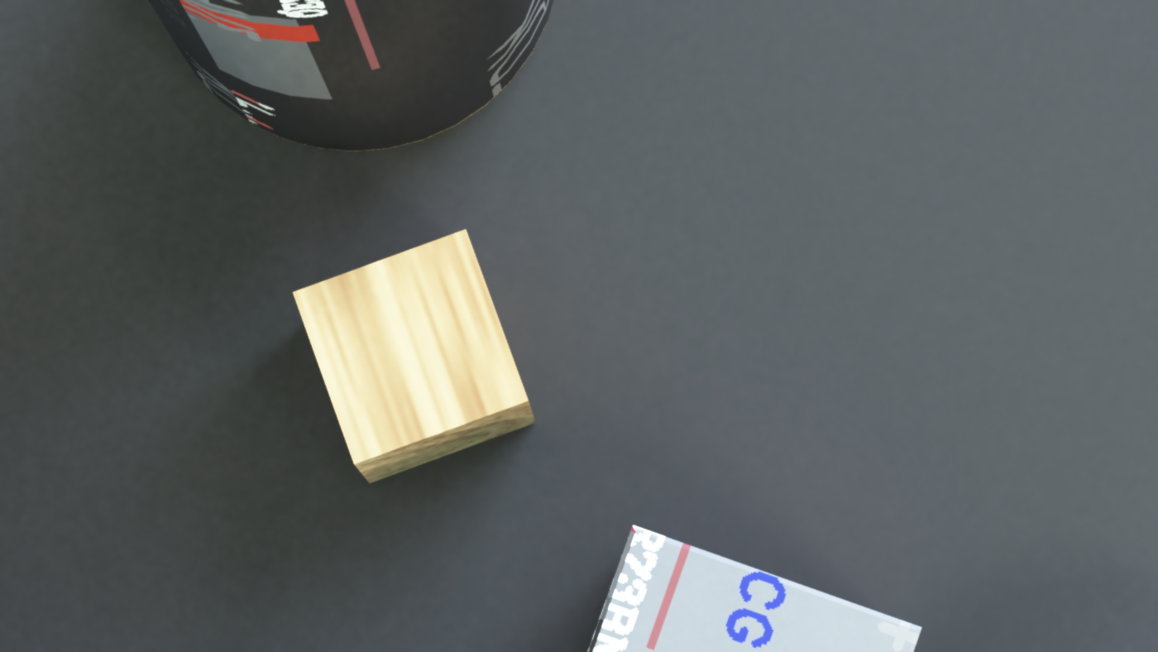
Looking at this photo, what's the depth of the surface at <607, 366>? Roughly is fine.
It's roughly 62 cm from the lens.
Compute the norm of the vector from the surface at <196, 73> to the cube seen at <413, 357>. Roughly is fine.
Looks like 6 cm.
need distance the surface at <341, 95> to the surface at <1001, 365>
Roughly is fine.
~12 cm
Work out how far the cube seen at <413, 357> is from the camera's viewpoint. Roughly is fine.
About 59 cm.
